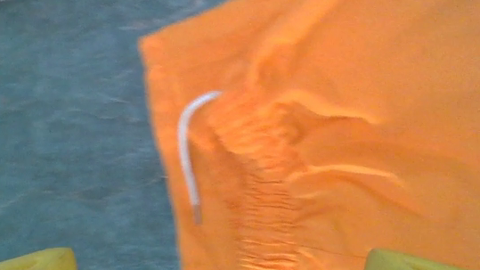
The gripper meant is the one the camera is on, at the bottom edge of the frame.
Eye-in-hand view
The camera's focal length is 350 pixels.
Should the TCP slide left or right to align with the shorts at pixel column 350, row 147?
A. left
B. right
B.
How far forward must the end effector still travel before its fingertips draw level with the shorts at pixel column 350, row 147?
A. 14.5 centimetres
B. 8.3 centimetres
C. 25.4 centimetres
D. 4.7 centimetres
A.
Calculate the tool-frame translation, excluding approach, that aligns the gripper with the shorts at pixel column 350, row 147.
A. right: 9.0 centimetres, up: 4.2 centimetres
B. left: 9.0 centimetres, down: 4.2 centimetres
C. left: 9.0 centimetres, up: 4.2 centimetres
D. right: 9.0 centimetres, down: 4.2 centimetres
D.
